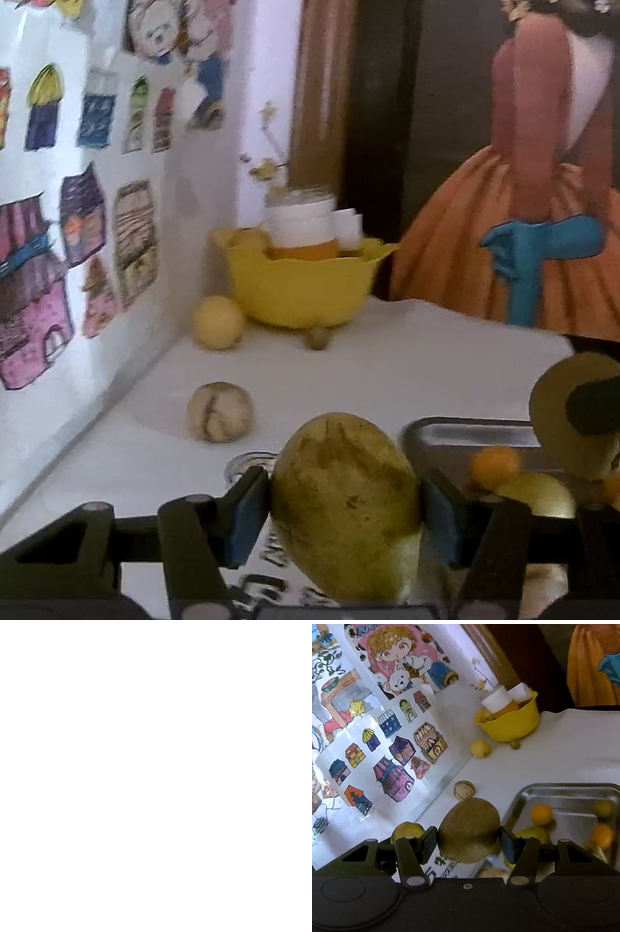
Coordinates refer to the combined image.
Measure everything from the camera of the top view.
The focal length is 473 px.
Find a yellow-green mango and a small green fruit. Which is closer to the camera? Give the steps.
Yellow-green mango: at (347, 506), depth ~ 13.3 cm
Small green fruit: at (319, 337), depth ~ 50.9 cm
Comparison: 13.3 < 50.9
Closer: yellow-green mango
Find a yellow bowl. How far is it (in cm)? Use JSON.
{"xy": [302, 289], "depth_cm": 50.0}
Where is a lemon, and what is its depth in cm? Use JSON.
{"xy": [218, 322], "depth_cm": 47.1}
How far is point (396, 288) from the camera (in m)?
0.91
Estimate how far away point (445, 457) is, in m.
0.36
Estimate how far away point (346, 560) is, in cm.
13.1
